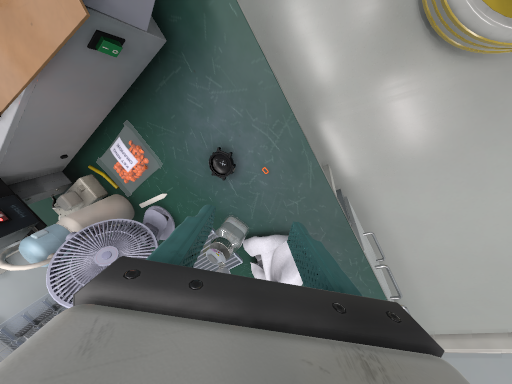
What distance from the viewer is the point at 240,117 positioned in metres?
0.279

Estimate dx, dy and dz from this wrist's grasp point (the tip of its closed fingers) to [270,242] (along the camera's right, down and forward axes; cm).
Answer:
(3.0, 5.9, 15.4)

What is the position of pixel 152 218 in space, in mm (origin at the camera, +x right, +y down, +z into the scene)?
(-223, 57, 399)

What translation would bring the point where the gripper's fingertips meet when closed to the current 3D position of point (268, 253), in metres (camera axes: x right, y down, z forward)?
(0.027, 0.083, 0.165)

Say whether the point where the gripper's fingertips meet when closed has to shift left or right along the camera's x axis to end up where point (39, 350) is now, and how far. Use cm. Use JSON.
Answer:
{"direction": "left", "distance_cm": 3.9}

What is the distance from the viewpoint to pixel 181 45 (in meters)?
0.261

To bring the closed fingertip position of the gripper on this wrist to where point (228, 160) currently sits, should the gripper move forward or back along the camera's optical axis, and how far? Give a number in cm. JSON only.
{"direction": "forward", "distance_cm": 12.9}

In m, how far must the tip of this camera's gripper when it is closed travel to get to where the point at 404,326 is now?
0.132

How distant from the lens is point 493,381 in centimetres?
99.1

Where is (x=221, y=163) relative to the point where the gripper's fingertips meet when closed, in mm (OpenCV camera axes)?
(-56, -81, 134)

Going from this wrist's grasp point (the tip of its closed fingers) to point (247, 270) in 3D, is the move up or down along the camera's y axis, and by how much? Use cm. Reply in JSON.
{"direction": "down", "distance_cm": 14.4}

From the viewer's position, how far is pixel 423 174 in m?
0.887

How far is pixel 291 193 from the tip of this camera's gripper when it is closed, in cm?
14.2

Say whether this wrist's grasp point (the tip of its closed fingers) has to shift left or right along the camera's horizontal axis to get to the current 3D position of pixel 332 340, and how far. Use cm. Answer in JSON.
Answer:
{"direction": "right", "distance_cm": 2.5}

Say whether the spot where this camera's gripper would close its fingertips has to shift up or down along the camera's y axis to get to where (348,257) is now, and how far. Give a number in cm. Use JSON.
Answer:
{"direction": "down", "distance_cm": 8.3}

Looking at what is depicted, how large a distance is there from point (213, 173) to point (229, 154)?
1.91 inches

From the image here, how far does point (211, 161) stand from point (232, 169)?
4.0 cm

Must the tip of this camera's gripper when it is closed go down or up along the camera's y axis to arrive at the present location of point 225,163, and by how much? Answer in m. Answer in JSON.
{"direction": "up", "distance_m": 0.081}

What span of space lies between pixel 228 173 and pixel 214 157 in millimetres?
37

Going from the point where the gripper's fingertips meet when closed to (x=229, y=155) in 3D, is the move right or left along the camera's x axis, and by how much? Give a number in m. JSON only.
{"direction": "left", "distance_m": 0.039}
